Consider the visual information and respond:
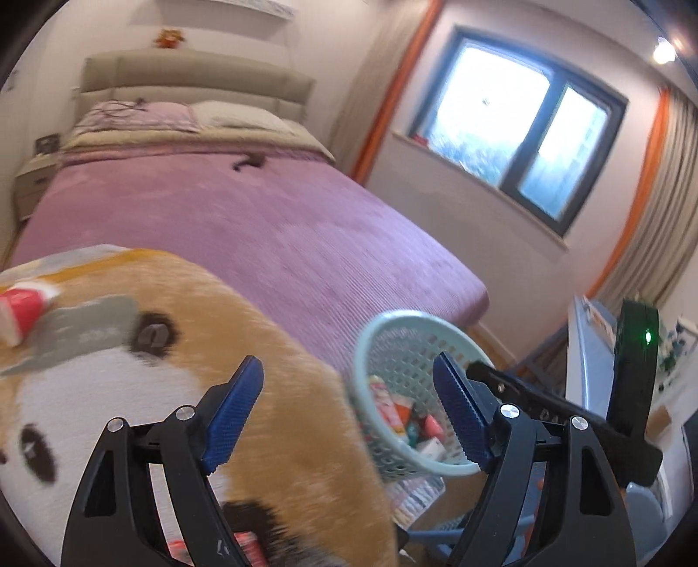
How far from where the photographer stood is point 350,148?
2.181 metres

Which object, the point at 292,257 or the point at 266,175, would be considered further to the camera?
the point at 266,175

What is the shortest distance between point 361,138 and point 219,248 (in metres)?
1.935

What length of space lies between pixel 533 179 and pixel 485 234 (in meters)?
0.560

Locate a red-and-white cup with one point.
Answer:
(21,310)

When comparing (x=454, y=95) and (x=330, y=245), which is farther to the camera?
(x=454, y=95)

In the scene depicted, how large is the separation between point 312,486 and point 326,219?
0.946 m

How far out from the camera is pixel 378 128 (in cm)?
200.0

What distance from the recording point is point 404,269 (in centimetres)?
92.9

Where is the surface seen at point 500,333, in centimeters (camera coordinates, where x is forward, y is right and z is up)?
(172.3, 109.5, -31.7)

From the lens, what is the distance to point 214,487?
5.29 inches

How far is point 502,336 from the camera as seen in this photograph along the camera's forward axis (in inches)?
67.49

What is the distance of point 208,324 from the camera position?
9.10 inches

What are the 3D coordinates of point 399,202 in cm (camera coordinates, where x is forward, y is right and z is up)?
(212.5, 41.1, 72.5)

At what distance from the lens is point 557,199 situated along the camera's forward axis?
4.378 feet

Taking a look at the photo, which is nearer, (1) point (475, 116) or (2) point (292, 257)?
(2) point (292, 257)

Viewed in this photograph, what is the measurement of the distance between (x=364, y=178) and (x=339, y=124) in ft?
2.147

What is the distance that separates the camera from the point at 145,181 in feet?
2.439

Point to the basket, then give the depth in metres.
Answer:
[384,322], 0.384 metres

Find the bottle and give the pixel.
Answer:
(384, 404)
